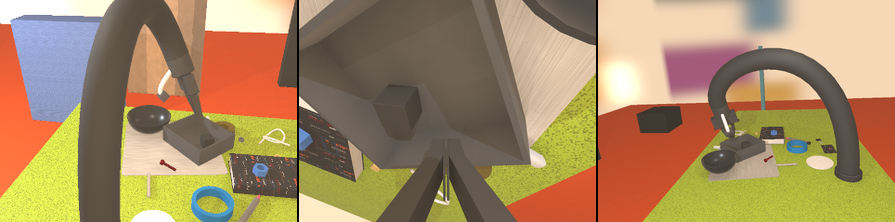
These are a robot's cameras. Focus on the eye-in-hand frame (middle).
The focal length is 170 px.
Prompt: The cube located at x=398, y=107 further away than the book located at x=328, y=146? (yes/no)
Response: No

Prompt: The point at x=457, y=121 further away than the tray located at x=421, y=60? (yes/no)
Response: Yes

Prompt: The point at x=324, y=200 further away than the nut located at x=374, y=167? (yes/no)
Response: Yes

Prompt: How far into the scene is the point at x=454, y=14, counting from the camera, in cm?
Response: 11.6 cm

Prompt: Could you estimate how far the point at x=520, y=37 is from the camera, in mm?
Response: 118 mm

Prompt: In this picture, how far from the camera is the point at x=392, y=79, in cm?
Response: 16.7 cm

